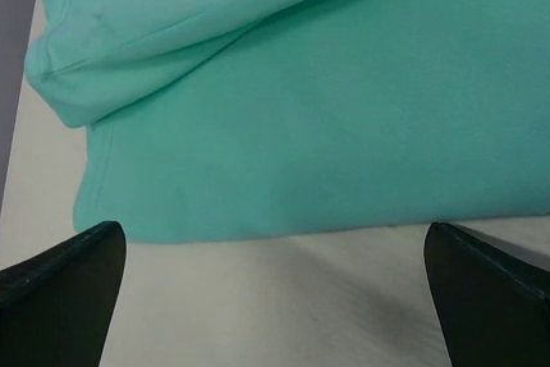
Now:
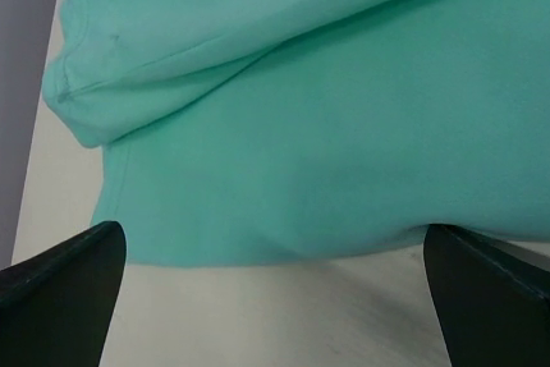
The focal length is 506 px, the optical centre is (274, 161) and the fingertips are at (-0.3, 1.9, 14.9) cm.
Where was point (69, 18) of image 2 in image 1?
out of view
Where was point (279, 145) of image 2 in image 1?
[261, 121]
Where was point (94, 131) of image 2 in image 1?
[77, 110]
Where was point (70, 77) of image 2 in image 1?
[53, 56]
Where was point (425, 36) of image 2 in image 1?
[401, 12]
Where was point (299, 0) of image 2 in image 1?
out of view
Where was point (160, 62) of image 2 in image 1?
[143, 39]
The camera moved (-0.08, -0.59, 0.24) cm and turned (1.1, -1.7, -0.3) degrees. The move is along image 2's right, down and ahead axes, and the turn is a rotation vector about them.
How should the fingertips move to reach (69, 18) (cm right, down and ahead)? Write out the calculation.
Same point in image 1: out of view, so can't triangulate
Depth by eye ≈ 26.9 cm
Right of the camera = (x - centre x) × depth / focal length = (69 - 274) × 26.9 / 506 = -10.9 cm
Down from the camera = (y - centre y) × depth / focal length = (18 - 161) × 26.9 / 506 = -7.6 cm
From the fingertips = (right, down, depth) - fingertips = (-10.9, -7.6, 26.9) - (-0.3, 1.9, 14.9) = (-10.6, -9.5, 12.0) cm
Would the fingertips close on that exact spot? no
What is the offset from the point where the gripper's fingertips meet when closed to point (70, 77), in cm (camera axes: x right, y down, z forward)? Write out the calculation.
Same point in image 1: (53, 56)
Lens distortion: small
Without the rotation = (53, 56) rotated by (-1.1, 1.7, 0.3) degrees = (72, 66)
Parallax in y = 66 - 77 = -11 px
Pixels from centre = 66 - 161 = -95 px
Depth = (focal length × move down - pixels from centre × move ahead) / parallax = (506 × (-0.59) - (-95) × 0.24) / (-11) = (-298.54 - (-22.8)) / (-11) = -275.74 / (-11) = 25.1 cm
Right of the camera = (x - centre x) × depth / focal length = (70 - 274) × 25.1 / 506 = -10.1 cm
Down from the camera = (y - centre y) × depth / focal length = (77 - 161) × 25.1 / 506 = -4.2 cm
From the fingertips = (right, down, depth) - fingertips = (-10.1, -4.2, 25.1) - (-0.3, 1.9, 14.9) = (-9.8, -6.1, 10.2) cm
Would the fingertips close on that exact spot? no
